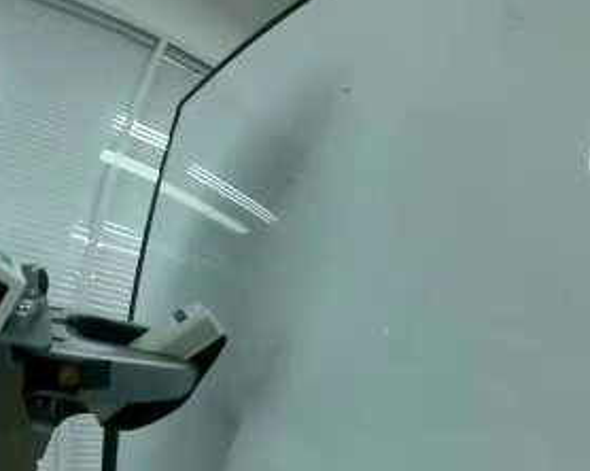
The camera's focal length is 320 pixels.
[request] What's the distance to the spot at 484,300 from the camera position? A rough figure will do. Use a full sentence.
[reply] The estimated depth of the spot at 484,300 from the camera is 16 centimeters.
[request] What's the distance to the spot at 527,228 from the camera position? A rough figure will do. Use a full sentence.
[reply] The estimated depth of the spot at 527,228 from the camera is 16 centimeters.
[request] What's the distance to the spot at 336,365 from the camera position? A rough figure will do. Use a full sentence.
[reply] The estimated depth of the spot at 336,365 from the camera is 21 centimeters.
